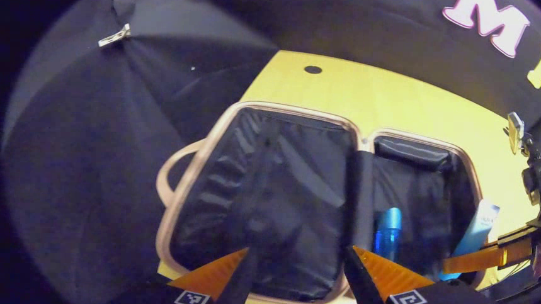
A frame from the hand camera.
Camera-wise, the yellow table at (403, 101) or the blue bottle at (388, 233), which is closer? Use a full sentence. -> Looking at the yellow table at (403, 101) and the blue bottle at (388, 233), what sits nearer the lens is the blue bottle.
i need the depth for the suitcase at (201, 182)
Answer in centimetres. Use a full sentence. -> Measured from the camera, the suitcase at (201, 182) is 27.4 cm away.
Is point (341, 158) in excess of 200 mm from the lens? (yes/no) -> yes
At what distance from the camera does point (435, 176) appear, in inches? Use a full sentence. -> Point (435, 176) appears at a camera distance of 11.5 in.
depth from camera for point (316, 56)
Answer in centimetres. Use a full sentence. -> The camera sees point (316, 56) at a depth of 63.6 cm.
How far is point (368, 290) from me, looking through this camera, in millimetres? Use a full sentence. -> The distance between the lens and point (368, 290) is 70 mm.
